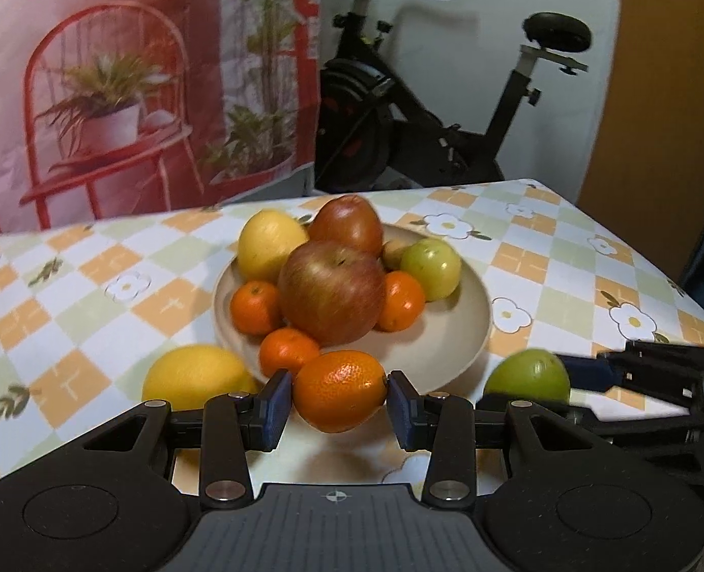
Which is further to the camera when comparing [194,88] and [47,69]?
[194,88]

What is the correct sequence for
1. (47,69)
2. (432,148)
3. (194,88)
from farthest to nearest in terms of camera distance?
(432,148) → (194,88) → (47,69)

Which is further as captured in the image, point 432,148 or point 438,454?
point 432,148

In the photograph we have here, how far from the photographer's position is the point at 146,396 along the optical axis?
0.554 feet

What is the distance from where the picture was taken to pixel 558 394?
6.08 inches

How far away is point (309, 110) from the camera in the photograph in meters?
1.165

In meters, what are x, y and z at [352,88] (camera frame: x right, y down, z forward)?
(0.008, -0.669, 1.169)

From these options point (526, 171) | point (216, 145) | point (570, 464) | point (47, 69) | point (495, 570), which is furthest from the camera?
point (526, 171)

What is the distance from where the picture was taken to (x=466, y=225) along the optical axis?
40.6 cm

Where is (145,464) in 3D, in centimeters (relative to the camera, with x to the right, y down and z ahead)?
(-4.1, 3.6, 6.2)

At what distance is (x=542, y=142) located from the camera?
1188 mm

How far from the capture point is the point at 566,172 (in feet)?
3.913

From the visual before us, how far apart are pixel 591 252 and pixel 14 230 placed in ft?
3.175

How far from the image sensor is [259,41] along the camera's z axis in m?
0.880

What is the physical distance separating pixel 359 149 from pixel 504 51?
65.4 cm

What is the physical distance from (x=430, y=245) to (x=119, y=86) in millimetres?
756

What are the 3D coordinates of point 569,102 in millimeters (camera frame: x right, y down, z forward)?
(761, -635, 1055)

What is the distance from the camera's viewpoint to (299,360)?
0.696ft

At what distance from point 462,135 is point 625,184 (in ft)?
1.851

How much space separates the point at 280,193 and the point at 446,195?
0.894 m

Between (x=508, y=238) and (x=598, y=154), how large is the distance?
493 millimetres

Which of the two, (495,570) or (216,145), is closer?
(495,570)

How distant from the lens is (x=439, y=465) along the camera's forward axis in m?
0.070
